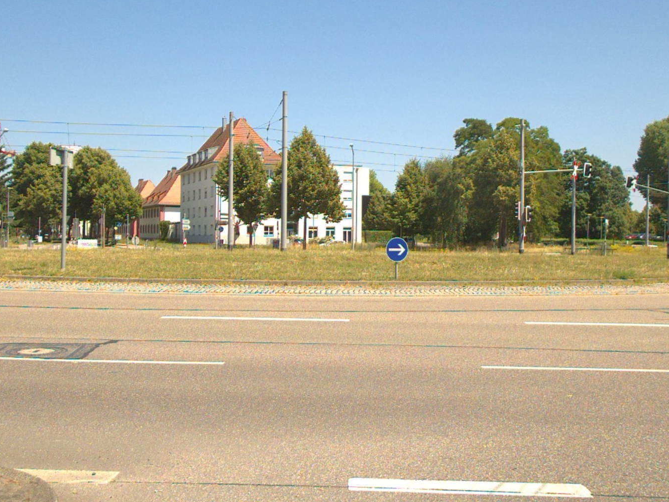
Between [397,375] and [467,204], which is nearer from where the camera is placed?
[397,375]

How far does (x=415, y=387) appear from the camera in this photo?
7.84 metres

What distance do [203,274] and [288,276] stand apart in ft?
7.25

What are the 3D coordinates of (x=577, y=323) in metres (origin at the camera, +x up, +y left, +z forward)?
(-1.11, -3.92, 13.12)

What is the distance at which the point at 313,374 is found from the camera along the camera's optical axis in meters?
8.45

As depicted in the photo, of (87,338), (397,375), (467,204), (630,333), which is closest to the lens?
(397,375)

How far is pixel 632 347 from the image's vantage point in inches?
420

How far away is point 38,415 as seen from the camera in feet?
21.5

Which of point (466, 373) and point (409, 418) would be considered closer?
point (409, 418)

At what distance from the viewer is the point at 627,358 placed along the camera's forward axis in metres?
9.78

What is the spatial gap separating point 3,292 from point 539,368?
41.6 ft

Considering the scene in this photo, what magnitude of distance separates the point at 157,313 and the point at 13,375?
18.4ft

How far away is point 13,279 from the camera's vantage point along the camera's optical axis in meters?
20.0

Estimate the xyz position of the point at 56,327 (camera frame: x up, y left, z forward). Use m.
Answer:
(-1.08, 4.12, 11.83)

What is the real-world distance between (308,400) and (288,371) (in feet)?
4.80

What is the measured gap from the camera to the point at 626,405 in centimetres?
722

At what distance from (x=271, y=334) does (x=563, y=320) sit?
5140mm

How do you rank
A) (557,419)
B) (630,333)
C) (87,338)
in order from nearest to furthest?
(557,419) → (87,338) → (630,333)

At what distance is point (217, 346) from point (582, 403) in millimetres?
4758

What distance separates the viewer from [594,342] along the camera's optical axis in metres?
11.0

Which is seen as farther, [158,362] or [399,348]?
[399,348]

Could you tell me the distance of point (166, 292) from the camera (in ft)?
57.8

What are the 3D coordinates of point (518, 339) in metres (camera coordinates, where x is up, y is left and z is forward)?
(-1.17, -2.56, 11.29)
